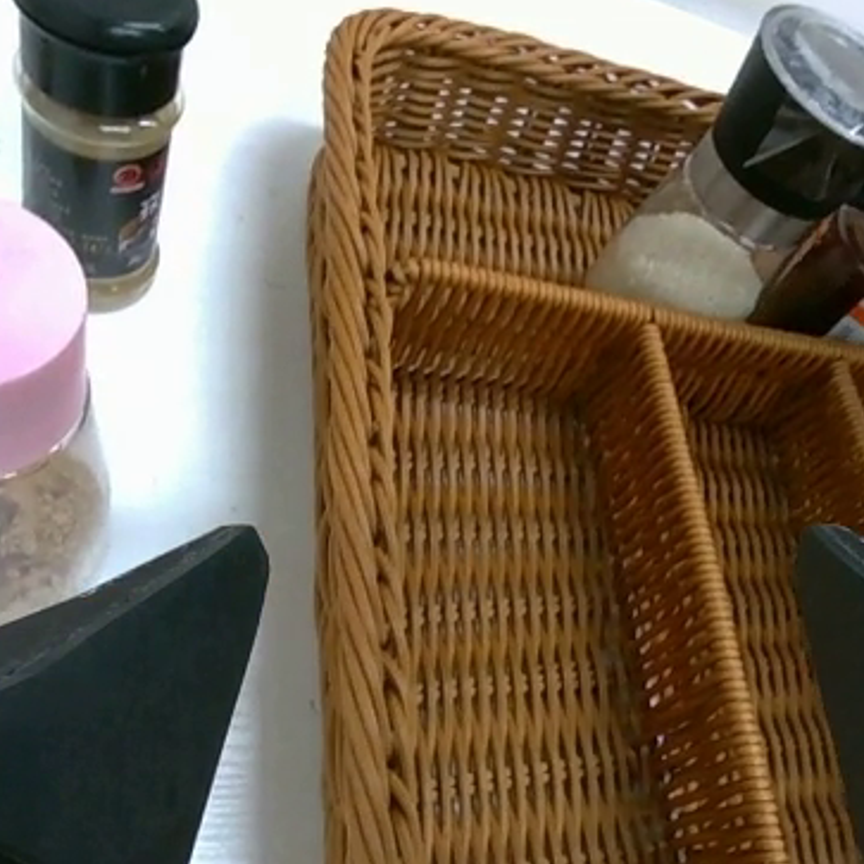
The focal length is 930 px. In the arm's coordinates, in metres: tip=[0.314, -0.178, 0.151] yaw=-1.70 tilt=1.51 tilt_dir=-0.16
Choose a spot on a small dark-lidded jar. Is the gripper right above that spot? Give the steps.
Small dark-lidded jar: at (105, 8)
Spot straight below the gripper: (377, 703)
Gap right in the image ≈ -0.097 m
Gap up in the image ≈ 0.132 m
Image right, in the arm's axes = (cos(yaw), sin(yaw)) = (cos(-1.70), sin(-1.70)) = (-0.129, -0.992)
Image up, in the arm's axes = (-sin(yaw), cos(yaw)) = (0.992, -0.129)
Move = gap right × image right + gap up × image up = -0.097 × (-0.129, -0.992) + 0.132 × (0.992, -0.129) = (0.143, 0.079) m
Goal = tip + move = (0.314, -0.178) + (0.143, 0.079) = (0.457, -0.099) m
Length of the move = √(0.143² + 0.079²) = 0.163 m
Lined up (within 0.02 m)? 0.163 ≥ 0.02, so no
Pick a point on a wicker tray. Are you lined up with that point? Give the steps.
Wicker tray: at (586, 798)
Spot straight below the gripper: (377, 703)
Gap right in the image ≈ 0.080 m
Gap up in the image ≈ 0.000 m
Image right, in the arm's axes = (cos(yaw), sin(yaw)) = (cos(-1.70), sin(-1.70)) = (-0.129, -0.992)
Image up, in the arm's axes = (-sin(yaw), cos(yaw)) = (0.992, -0.129)
Move = gap right × image right + gap up × image up = 0.080 × (-0.129, -0.992) + 0.000 × (0.992, -0.129) = (-0.010, -0.079) m
Goal = tip + move = (0.314, -0.178) + (-0.010, -0.079) = (0.304, -0.257) m
Length of the move = √((-0.010)² + (-0.079)²) = 0.080 m
Lined up (within 0.02 m)? 0.080 ≥ 0.02, so no
